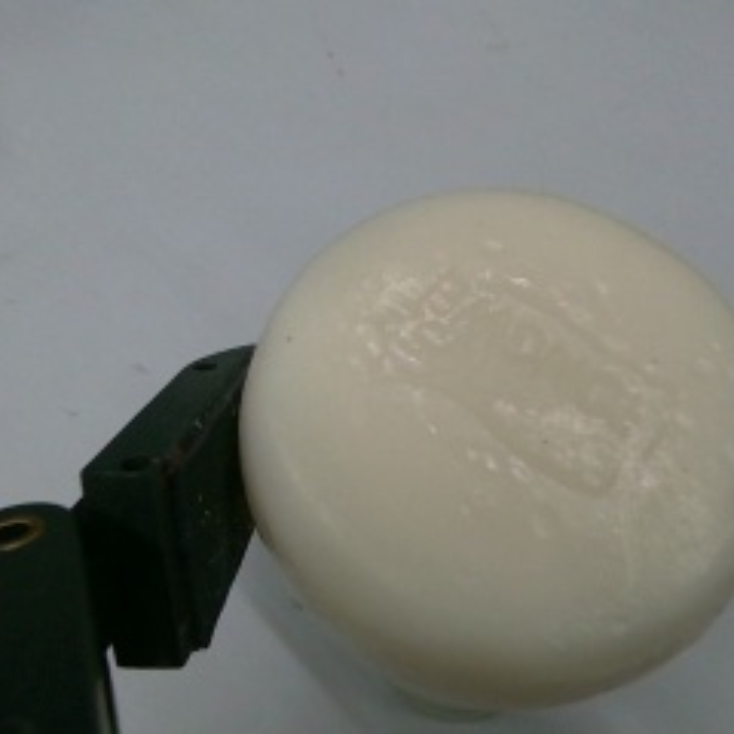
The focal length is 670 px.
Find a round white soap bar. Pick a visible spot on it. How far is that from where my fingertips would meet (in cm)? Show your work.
Where the fingertips would meet: at (488, 405), depth ≈ 11.2 cm
Round white soap bar: at (512, 423), depth ≈ 7.2 cm
Ahead = object depth - fingertip depth = 7.2 - 11.2 = -4.0 cm
Right of the fingertips ≈ -0.1 cm
Down from the fingertips ≈ 0.0 cm
Distance = √(ahead² + right² + down²) = √((-4.0)² + (-0.1)² + 0.0²) = 4.0 cm
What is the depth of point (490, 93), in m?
0.272
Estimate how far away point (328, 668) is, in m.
0.157
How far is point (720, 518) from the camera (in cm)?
6.9
